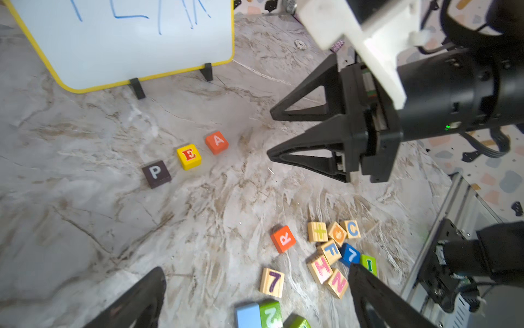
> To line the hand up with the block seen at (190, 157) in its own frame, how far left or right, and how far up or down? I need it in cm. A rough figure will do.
The gripper should go 11cm to the left and 3cm down.
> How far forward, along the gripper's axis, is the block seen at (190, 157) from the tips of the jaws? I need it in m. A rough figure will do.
0.20m.
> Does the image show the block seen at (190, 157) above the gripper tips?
Yes.
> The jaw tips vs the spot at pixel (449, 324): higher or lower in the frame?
In the frame, the jaw tips appear higher than the spot at pixel (449, 324).
